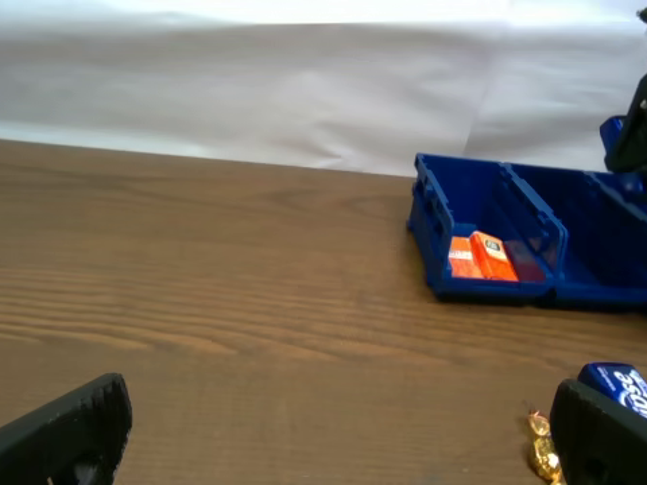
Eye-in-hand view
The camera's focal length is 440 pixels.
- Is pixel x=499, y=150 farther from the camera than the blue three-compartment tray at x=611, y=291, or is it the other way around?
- Pixel x=499, y=150
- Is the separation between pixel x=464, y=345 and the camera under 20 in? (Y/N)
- Y
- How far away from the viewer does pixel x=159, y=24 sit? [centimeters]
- About 50.4 cm
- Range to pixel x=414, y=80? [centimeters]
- About 53.0 cm
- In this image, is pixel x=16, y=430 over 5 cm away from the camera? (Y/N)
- Y
